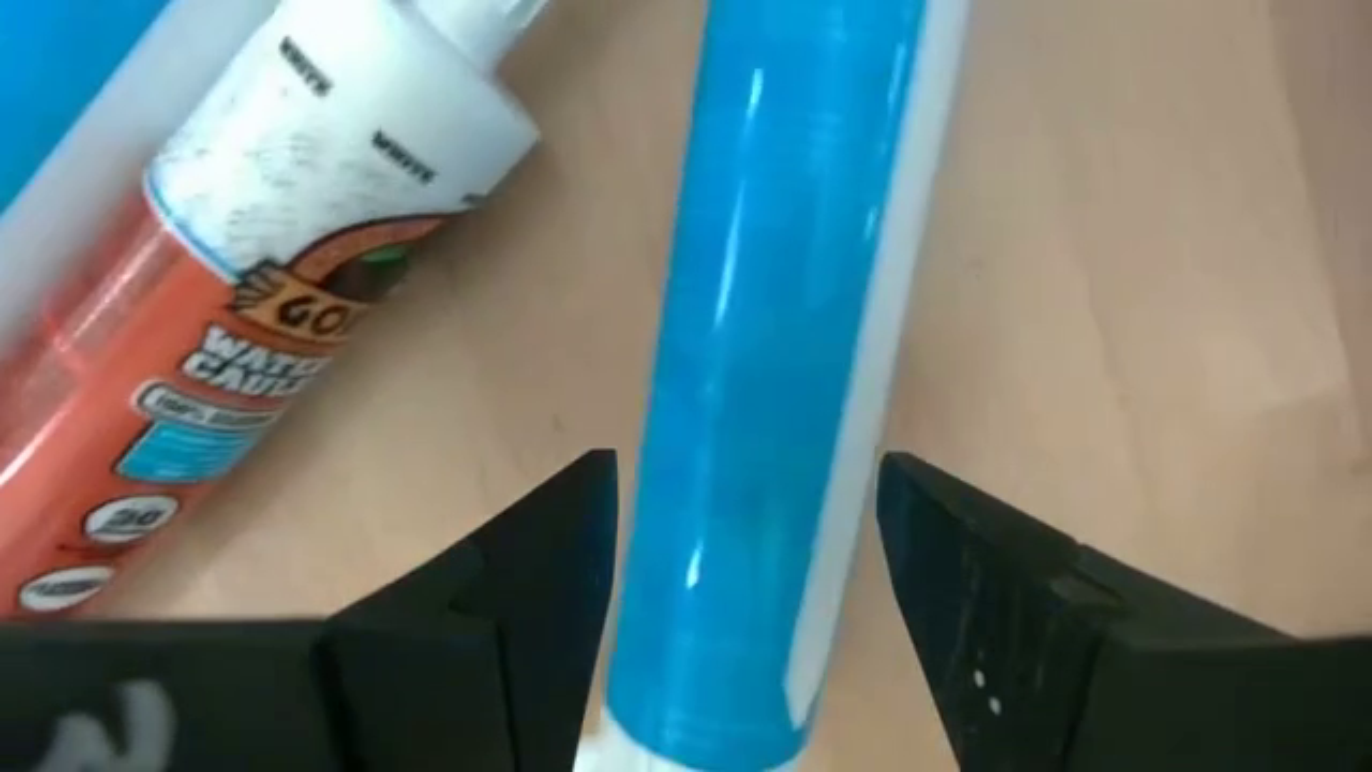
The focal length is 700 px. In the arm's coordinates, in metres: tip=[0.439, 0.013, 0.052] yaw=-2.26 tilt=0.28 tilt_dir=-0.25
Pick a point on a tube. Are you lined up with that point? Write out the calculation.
Tube: at (354, 136)
Going straight down, the gripper lands at: (758, 469)
Gap right in the image ~ -0.071 m
Gap up in the image ~ 0.062 m
Image right, in the arm's axes = (cos(yaw), sin(yaw)) = (cos(-2.26), sin(-2.26)) = (-0.636, -0.772)
Image up, in the arm's axes = (-sin(yaw), cos(yaw)) = (0.772, -0.636)
Move = gap right * image right + gap up * image up = -0.071 * (-0.636, -0.772) + 0.062 * (0.772, -0.636) = (0.093, 0.015) m
New position = tip + move = (0.439, 0.013) + (0.093, 0.015) = (0.532, 0.028) m
Distance to move = sqrt(0.093**2 + 0.015**2) = 0.094 m
Lined up (within 0.02 m)? 0.094 >= 0.02, so no
